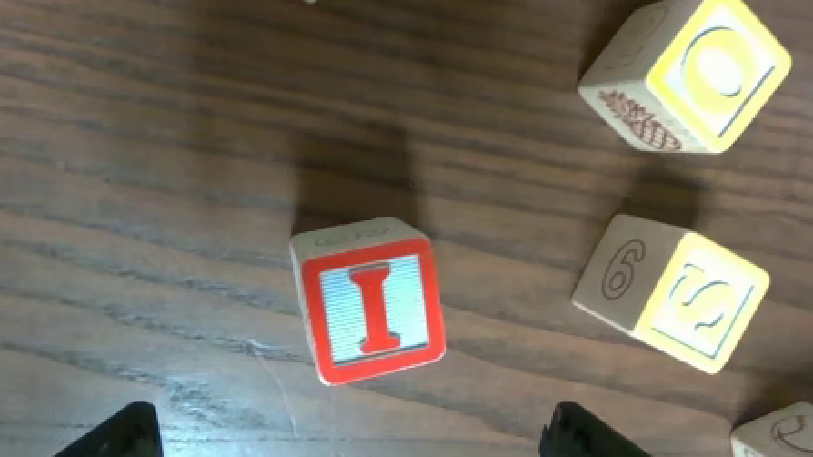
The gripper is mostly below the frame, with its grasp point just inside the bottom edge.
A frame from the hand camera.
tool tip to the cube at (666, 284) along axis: 5.3 centimeters
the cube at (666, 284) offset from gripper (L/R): 7.9 centimeters to the right
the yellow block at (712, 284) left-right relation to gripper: right
